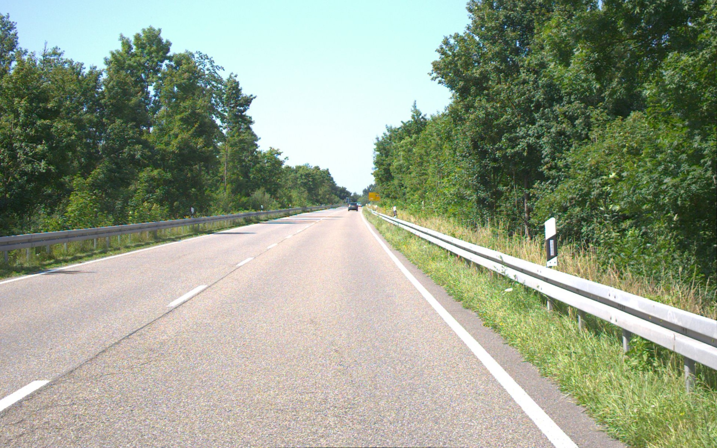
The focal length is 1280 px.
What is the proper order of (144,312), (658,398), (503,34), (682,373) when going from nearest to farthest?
(658,398)
(682,373)
(144,312)
(503,34)

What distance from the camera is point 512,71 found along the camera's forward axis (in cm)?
4443

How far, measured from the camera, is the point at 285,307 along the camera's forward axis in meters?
18.5

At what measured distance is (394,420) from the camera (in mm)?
9150

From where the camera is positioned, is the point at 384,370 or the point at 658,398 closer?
the point at 658,398

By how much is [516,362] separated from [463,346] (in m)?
1.45

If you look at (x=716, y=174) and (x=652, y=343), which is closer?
(x=652, y=343)

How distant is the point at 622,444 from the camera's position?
26.3ft

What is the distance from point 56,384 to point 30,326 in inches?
211

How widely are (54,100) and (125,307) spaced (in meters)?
31.7

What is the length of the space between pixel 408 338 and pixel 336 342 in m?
0.98

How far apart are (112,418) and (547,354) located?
174 inches

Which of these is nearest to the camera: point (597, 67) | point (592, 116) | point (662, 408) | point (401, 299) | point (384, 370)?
point (662, 408)

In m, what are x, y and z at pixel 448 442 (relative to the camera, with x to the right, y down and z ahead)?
(0.59, 1.43, 8.27)

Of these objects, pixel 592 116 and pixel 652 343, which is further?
pixel 592 116

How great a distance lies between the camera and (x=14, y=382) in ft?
35.6

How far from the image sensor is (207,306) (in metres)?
18.6

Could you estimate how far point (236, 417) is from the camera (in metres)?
9.10

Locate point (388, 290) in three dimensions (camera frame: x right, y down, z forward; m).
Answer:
(0.56, 1.23, 22.27)

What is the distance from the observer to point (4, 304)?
18.8 metres

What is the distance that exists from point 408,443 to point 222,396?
240 centimetres

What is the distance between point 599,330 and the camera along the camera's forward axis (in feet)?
41.9

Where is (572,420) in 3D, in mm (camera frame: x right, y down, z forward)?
(1534, 1422, 9083)
